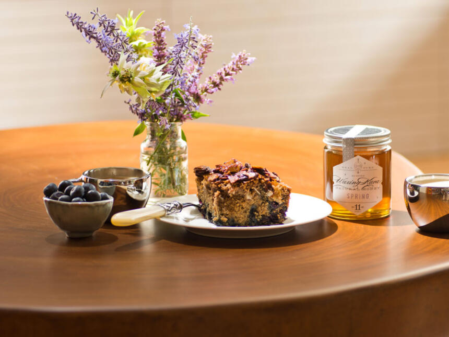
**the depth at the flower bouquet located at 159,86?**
About 101.6 centimetres from the camera.

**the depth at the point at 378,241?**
About 96.0 centimetres from the camera.

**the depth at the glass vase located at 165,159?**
About 107.7 centimetres from the camera.

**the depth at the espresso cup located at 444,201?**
About 96.4 centimetres from the camera.

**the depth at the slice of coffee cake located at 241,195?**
About 97.3 centimetres from the camera.

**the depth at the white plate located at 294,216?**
About 101.2 centimetres from the camera.

